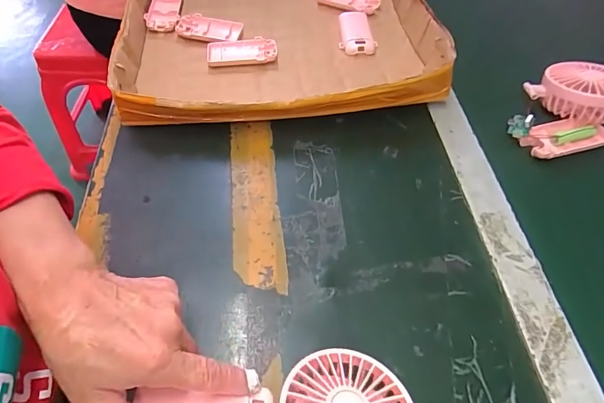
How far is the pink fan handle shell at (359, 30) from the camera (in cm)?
58.6
